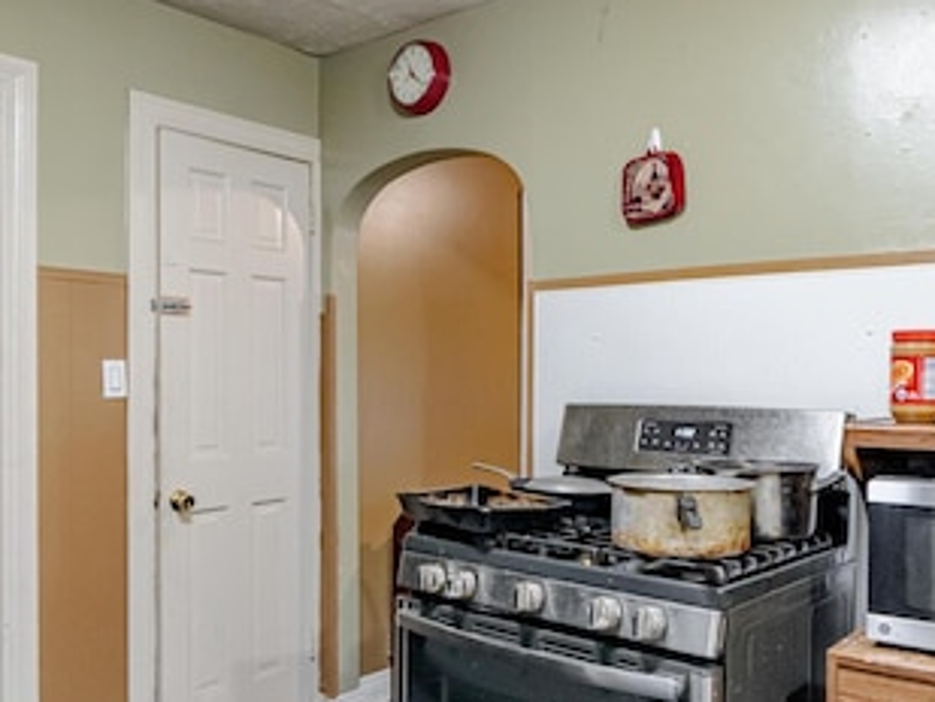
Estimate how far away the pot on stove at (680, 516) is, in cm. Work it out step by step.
Edges: (610, 514), (753, 518)
Physical size ≈ 26.9 cm
Size in pixels = √((753 - 610)² + (518 - 514)²) = 143 px
Focal length ≈ 930 px
Distance from the camera = focal length · physical size / size in pixels = 930 · 26.9 / 143 = 174.9 cm
